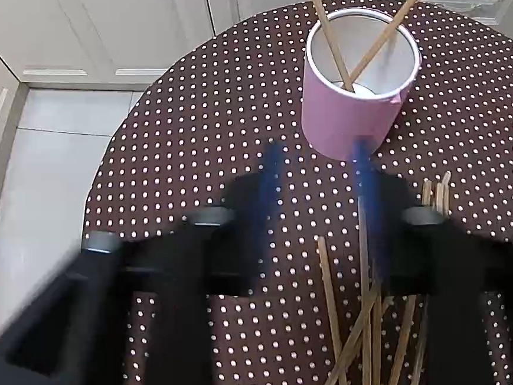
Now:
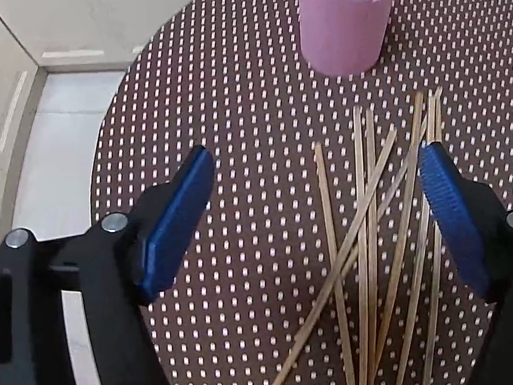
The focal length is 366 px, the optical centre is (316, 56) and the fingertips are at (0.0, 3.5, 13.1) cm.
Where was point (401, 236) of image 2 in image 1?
[404, 327]
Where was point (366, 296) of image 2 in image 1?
out of view
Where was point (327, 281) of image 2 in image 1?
[332, 375]
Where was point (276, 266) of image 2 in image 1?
[277, 345]
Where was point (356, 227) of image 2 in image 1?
[361, 325]
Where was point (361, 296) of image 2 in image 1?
[365, 384]
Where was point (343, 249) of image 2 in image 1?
[348, 346]
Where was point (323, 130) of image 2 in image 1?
[326, 218]
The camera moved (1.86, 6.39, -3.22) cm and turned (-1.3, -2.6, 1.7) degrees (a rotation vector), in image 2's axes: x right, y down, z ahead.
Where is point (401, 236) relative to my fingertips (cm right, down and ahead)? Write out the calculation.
Match in image 1: (404, 327)
Lens distortion: too large to triangulate
Depth by eye ≈ 25.1 cm
Right of the camera ≈ 6.5 cm
Down from the camera ≈ 13.9 cm
Offset = (right, down, depth) − fingertips = (6.5, 13.9, 25.1) − (0.0, 3.5, 13.1) = (6.5, 10.4, 12.0) cm
Between the fingers? no
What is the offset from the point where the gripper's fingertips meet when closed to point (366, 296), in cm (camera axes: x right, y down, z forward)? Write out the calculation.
Match in image 1: out of view, so can't triangulate
Depth by eye ≈ 22.0 cm
Right of the camera ≈ 3.6 cm
Down from the camera ≈ 17.3 cm
Offset = (right, down, depth) − fingertips = (3.6, 17.3, 22.0) − (0.0, 3.5, 13.1) = (3.6, 13.8, 8.9) cm
Between the fingers? no
